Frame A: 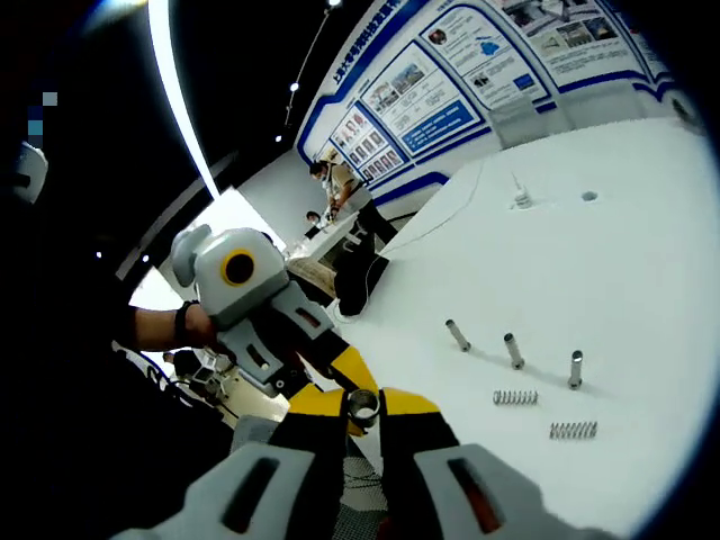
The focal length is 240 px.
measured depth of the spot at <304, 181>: 4.527m
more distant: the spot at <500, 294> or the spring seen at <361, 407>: The spot at <500, 294>
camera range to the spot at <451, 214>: 0.691m
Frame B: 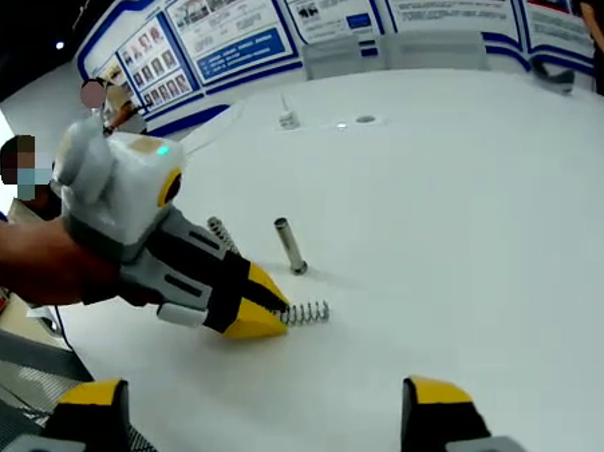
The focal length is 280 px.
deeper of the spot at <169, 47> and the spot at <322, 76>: The spot at <169, 47>
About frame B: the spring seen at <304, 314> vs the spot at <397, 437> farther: The spring seen at <304, 314>
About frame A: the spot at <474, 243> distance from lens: 0.486m
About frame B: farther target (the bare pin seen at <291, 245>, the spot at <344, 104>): The spot at <344, 104>
